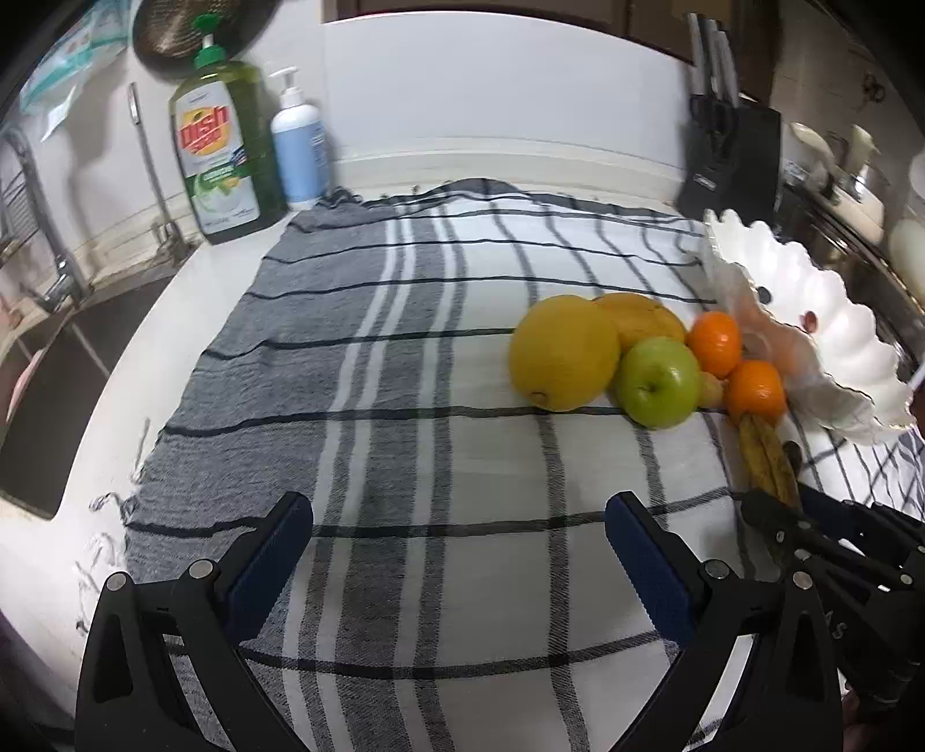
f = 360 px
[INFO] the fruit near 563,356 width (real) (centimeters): 5.1
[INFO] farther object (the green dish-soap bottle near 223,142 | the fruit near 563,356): green dish-soap bottle
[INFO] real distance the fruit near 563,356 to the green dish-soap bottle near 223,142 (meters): 0.391
